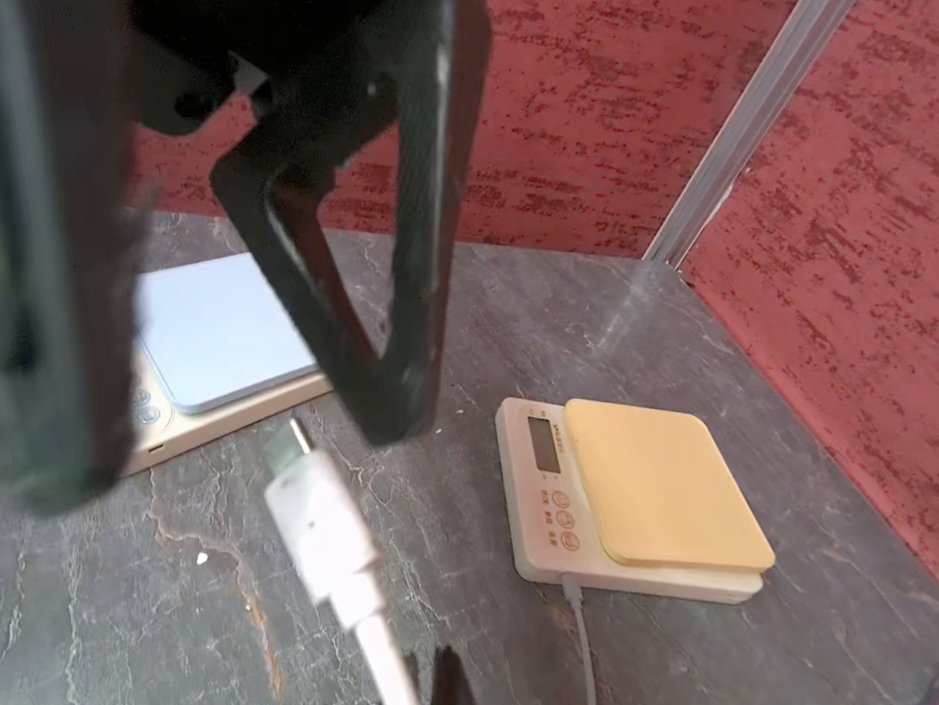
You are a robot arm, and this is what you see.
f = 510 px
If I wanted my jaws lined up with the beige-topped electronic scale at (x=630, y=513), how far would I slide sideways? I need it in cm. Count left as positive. -14.3
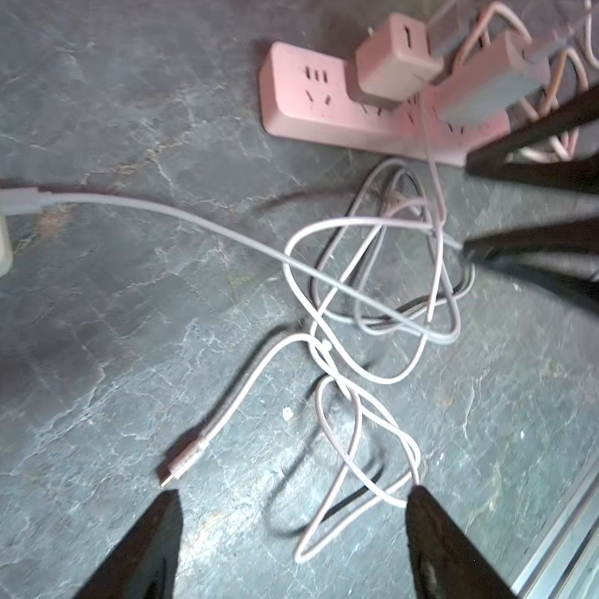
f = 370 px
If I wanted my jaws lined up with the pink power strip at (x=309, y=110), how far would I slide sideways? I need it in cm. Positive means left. -1.0
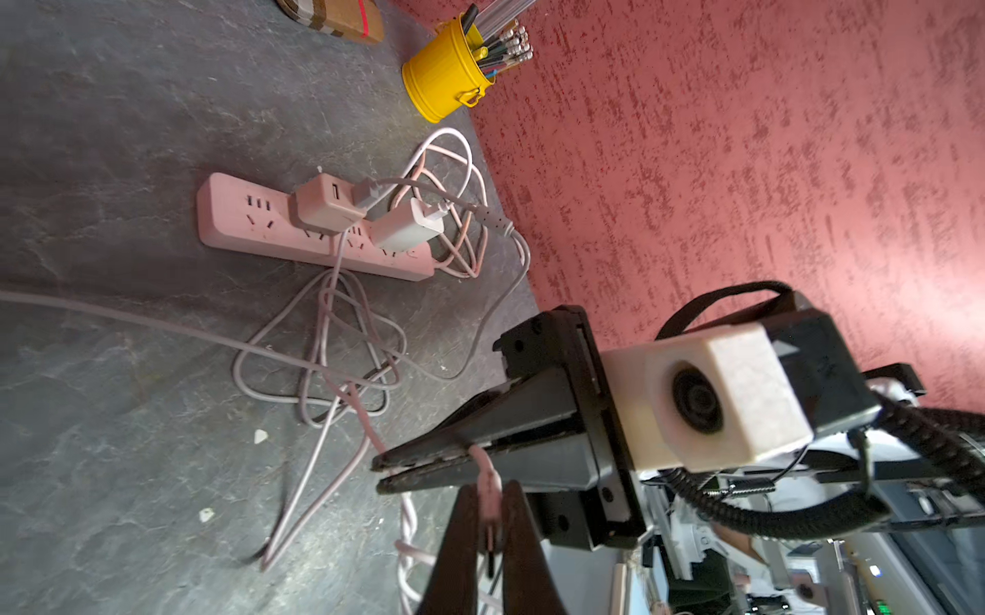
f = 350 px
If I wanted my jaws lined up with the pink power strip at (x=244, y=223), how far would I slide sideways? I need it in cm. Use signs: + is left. 17.3
